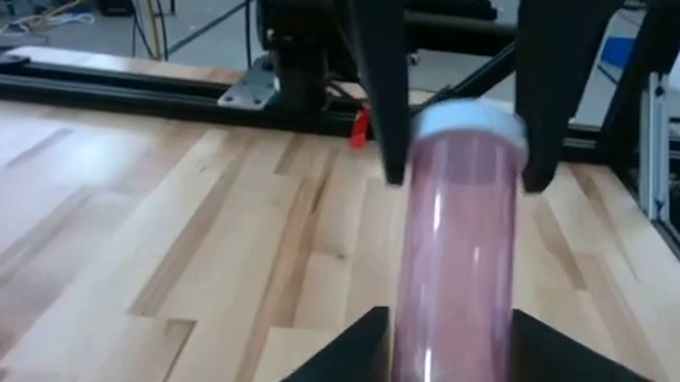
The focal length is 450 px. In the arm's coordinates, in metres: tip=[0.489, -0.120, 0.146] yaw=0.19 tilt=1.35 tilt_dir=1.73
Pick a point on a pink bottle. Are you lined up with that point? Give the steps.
Pink bottle: pixel (454, 265)
Spot straight below the gripper: (448, 326)
Offset right in the picture ≈ -0.006 m
Offset up in the picture ≈ -0.014 m (measured parallel to the ground, though from here the point appears above the landing spot)
Picture right, in the arm's axes = (cos(yaw), sin(yaw)) = (cos(0.19), sin(0.19)) = (0.982, 0.189)
Picture up, in the arm's axes = (-sin(yaw), cos(yaw)) = (-0.189, 0.982)
Move = offset right × picture right + offset up × picture up = -0.006 × (0.982, 0.189) + (-0.014) × (-0.189, 0.982) = (-0.003, -0.015) m
New position = tip + move = (0.489, -0.120) + (-0.003, -0.015) = (0.486, -0.135) m
Length of the move = √((-0.003)² + (-0.015)²) = 0.015 m
Lined up (within 0.02 m)? 0.015 < 0.02, so yes
